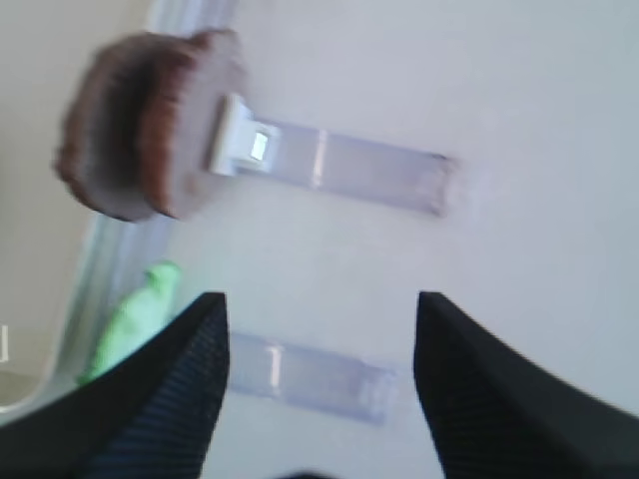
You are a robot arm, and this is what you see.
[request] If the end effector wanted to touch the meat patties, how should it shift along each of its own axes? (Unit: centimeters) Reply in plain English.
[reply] 6.9 centimetres to the left, 2.9 centimetres up and 8.4 centimetres forward, gripper frame.
